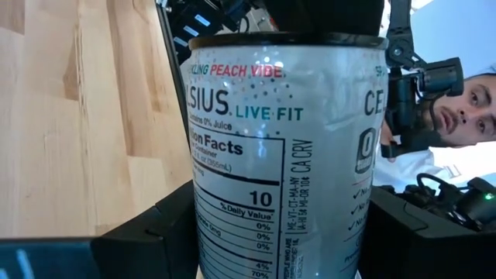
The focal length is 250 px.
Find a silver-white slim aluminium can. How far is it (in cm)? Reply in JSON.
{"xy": [283, 155], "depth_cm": 5.7}
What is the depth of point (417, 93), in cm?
35.0
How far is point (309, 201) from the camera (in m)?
0.06
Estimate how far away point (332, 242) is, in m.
0.07
